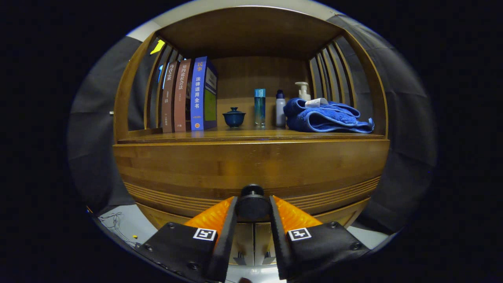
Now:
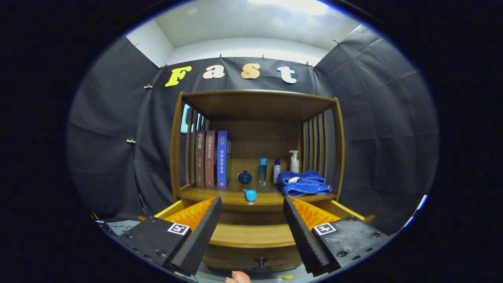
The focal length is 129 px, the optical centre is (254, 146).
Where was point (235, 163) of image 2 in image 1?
[222, 103]
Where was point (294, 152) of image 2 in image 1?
[302, 84]
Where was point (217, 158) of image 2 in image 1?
[191, 89]
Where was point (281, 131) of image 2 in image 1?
[282, 67]
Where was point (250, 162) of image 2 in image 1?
[243, 100]
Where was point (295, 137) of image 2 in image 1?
[301, 74]
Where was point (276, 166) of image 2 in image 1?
[278, 100]
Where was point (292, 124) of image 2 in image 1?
[295, 60]
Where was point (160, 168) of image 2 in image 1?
hidden
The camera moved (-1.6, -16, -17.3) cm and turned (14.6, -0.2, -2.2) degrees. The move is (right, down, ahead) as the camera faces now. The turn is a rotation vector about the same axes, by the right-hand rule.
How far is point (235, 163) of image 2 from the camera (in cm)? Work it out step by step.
Match in image 1: (222, 103)
Lens distortion: too large to triangulate
Estimated depth: about 65.6 cm
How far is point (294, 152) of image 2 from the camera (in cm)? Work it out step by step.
Match in image 1: (302, 84)
Lens distortion: too large to triangulate
Estimated depth: about 58.3 cm
